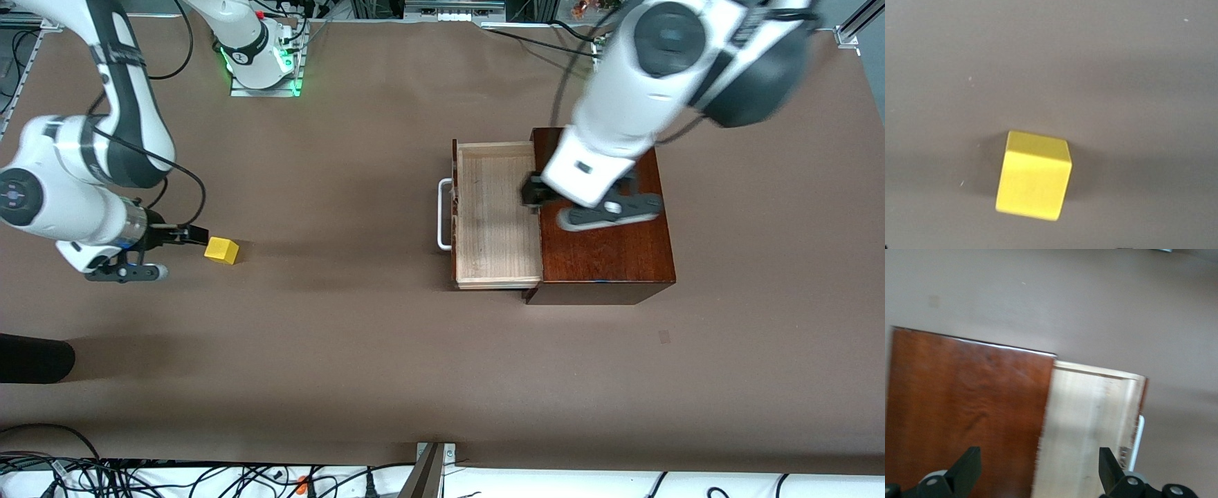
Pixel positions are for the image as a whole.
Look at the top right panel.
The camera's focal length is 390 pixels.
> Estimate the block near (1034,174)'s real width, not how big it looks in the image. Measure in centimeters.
4.9 centimeters.
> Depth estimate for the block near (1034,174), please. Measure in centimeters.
28.4 centimeters.
